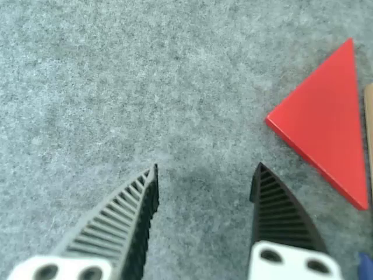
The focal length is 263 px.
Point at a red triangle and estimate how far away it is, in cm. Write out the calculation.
Position in the image: (326, 122)
Edges: (275, 131), (359, 123)
Size in pixels = √((359 - 275)² + (131 - 123)²) = 84 px
Real size ≈ 4.5 cm
Distance = focal length × real size / size in pixels = 263 × 4.5 / 84 = 14.1 cm
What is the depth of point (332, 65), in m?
0.15
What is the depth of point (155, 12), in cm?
17.5
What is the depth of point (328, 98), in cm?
14.8
